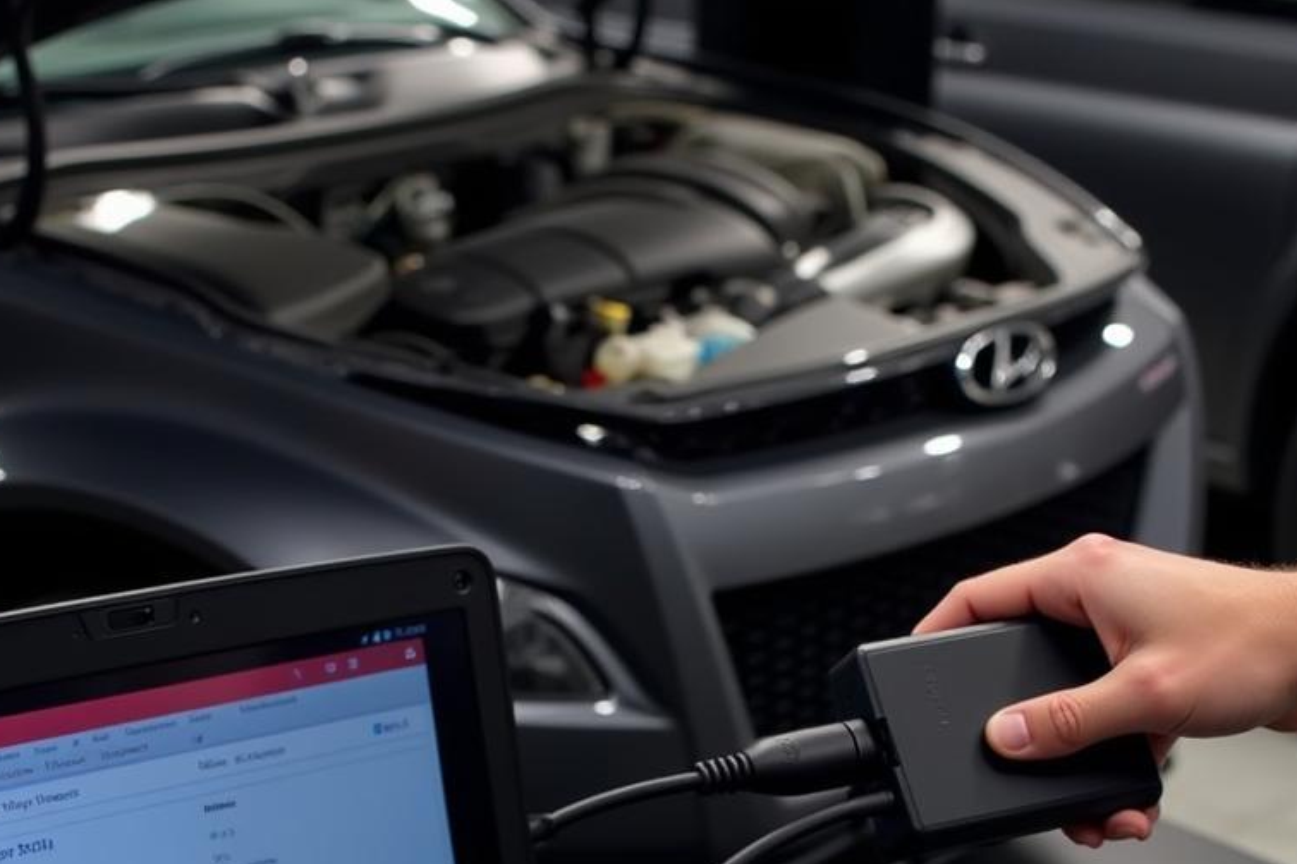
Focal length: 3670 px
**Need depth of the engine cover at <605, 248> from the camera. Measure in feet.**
The camera is 13.6 feet from the engine cover at <605, 248>.

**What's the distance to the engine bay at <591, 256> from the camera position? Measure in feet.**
The depth is 13.5 feet.

